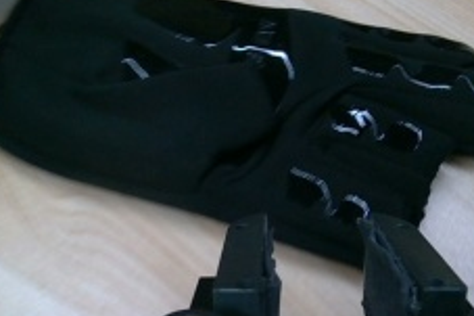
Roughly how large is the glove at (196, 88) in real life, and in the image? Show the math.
Actual size ≈ 18.7 cm
Edges: (4, 29), (439, 164)
Size in the image = √((439 − 4)² + (164 − 29)²) = 455 px
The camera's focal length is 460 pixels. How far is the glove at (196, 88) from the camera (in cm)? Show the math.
Distance = focal length × actual size / size in the image = 460 × 18.7 / 455 = 18.9 cm
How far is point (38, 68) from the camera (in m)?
0.183
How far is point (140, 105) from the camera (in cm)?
17.4
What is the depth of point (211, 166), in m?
0.168
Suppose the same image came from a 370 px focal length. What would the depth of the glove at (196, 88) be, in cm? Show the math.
Distance = focal length × actual size / size in the image = 370 × 18.7 / 455 = 15.2 cm
